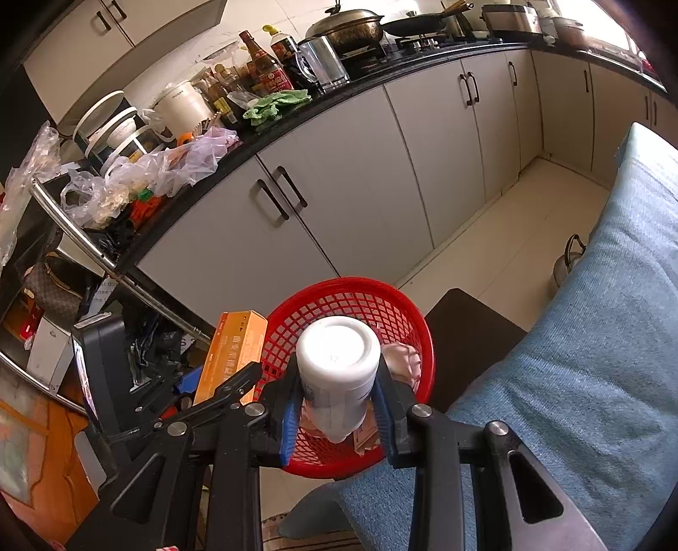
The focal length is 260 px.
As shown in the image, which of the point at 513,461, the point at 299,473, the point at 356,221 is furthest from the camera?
the point at 356,221

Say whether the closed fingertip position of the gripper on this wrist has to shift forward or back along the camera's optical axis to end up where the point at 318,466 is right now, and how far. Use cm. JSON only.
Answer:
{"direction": "forward", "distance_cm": 4.9}

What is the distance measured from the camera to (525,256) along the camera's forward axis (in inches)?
33.21

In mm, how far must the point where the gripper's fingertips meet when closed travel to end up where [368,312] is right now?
164

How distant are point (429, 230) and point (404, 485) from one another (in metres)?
0.95

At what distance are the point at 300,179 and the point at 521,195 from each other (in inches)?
44.86

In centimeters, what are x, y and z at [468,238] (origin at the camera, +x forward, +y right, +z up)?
(101.6, 59.0, 23.6)

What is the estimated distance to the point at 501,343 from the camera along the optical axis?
31.9 centimetres

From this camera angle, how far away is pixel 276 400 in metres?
0.08

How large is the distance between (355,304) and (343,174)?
46.4 cm

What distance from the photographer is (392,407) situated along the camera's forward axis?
0.08m

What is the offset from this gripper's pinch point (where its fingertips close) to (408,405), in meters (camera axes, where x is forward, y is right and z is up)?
(-0.050, 0.024, -0.001)

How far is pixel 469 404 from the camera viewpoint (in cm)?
10.7

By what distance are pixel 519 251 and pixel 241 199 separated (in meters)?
1.03

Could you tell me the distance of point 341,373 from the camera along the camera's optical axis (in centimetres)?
8.3

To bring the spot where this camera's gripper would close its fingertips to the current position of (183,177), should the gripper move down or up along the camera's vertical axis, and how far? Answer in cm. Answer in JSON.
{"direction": "up", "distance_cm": 27.5}

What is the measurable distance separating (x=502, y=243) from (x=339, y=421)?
3.685 ft

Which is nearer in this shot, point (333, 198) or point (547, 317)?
point (547, 317)

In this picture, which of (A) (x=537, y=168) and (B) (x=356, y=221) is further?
(A) (x=537, y=168)

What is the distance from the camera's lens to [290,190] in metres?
0.59

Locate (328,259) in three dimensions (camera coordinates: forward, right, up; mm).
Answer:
(768, -17, 99)

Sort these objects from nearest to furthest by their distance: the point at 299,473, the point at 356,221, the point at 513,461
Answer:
the point at 513,461, the point at 299,473, the point at 356,221

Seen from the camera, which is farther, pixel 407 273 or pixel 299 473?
pixel 407 273

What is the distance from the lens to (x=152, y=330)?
0.64m

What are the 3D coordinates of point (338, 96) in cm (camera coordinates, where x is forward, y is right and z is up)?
(48.7, 1.1, 46.3)

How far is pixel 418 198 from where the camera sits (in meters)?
0.80

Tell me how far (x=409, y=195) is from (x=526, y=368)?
0.78 meters
